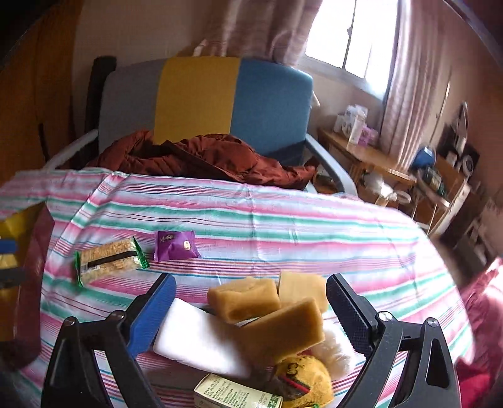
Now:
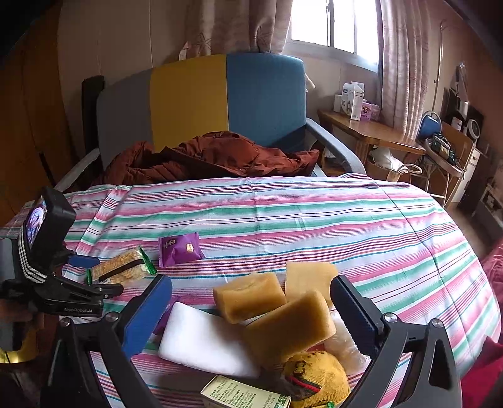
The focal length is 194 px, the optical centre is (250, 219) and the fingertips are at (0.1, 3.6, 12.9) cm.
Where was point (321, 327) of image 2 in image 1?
[314, 332]
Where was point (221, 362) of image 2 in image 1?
[215, 360]
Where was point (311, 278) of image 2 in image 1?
[303, 288]
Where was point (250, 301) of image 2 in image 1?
[249, 304]
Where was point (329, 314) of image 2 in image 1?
[322, 320]
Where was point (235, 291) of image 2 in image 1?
[236, 293]
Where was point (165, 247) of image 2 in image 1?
[161, 241]
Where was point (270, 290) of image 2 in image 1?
[268, 295]
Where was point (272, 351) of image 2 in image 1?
[266, 352]
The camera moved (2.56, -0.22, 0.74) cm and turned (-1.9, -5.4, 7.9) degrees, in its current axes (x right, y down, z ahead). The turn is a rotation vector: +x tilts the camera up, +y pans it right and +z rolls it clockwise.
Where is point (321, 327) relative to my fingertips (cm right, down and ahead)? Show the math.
Match in image 1: (314, 332)
Lens distortion: too large to triangulate
Depth ≈ 12.6 cm
Right of the camera ≈ 5.5 cm
Down from the camera ≈ 8.4 cm
Offset = (right, down, depth) - fingertips = (5.5, 8.4, 12.6) - (0.1, 3.6, 12.9) = (5.4, 4.8, -0.3) cm
Is that point where the fingertips would close? no
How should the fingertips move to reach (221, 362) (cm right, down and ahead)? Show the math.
Match in image 1: (215, 360)
Lens distortion: too large to triangulate
Depth ≈ 13.8 cm
Right of the camera ≈ -2.6 cm
Down from the camera ≈ 12.8 cm
Offset = (right, down, depth) - fingertips = (-2.6, 12.8, 13.8) - (0.1, 3.6, 12.9) = (-2.7, 9.2, 0.9) cm
Is that point where the fingertips would close? no
